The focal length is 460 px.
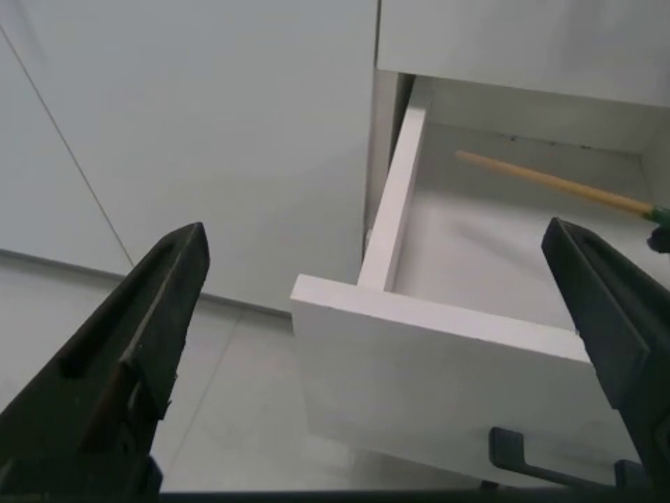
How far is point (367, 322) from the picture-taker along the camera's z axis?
238 millimetres

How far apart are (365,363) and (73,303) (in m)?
0.764

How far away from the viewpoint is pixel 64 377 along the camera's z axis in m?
0.076

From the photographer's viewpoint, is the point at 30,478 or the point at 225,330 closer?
the point at 30,478

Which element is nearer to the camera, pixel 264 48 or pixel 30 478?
pixel 30 478

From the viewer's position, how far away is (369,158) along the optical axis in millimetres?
460

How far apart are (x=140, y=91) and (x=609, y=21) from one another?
1.369ft

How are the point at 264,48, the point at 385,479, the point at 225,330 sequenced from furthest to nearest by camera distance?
1. the point at 225,330
2. the point at 385,479
3. the point at 264,48

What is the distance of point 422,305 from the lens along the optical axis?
0.777ft

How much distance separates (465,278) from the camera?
0.457 m

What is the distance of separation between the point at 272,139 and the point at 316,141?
46 mm

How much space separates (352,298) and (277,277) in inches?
16.25

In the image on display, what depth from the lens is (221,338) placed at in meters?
0.777

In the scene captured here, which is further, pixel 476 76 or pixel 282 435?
pixel 282 435

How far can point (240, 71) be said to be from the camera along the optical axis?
1.377 ft

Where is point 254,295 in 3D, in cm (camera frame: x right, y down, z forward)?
(-12.3, 6.6, 69.0)

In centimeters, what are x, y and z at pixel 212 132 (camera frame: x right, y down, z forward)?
(-12.9, -12.5, 48.2)

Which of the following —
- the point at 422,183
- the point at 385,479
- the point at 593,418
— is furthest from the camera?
the point at 385,479

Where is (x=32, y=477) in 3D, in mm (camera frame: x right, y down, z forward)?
(-41, 30, 61)

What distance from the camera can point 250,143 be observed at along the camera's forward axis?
47.8cm

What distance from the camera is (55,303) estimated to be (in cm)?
84.7

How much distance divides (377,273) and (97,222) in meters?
0.530

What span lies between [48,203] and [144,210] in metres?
0.161
